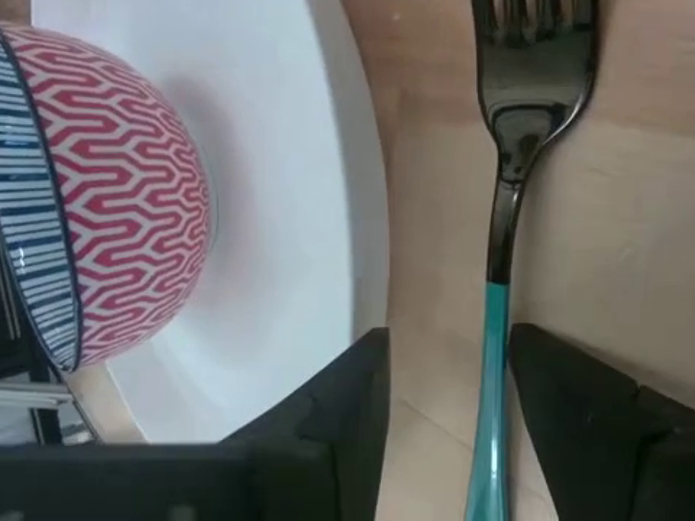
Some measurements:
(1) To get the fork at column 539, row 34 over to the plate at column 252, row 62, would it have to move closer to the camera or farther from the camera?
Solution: Farther.
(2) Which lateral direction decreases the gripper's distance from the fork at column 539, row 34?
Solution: Right.
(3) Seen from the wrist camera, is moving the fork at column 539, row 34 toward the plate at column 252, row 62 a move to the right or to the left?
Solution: Left.
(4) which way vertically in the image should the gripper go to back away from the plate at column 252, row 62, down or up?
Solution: Down.
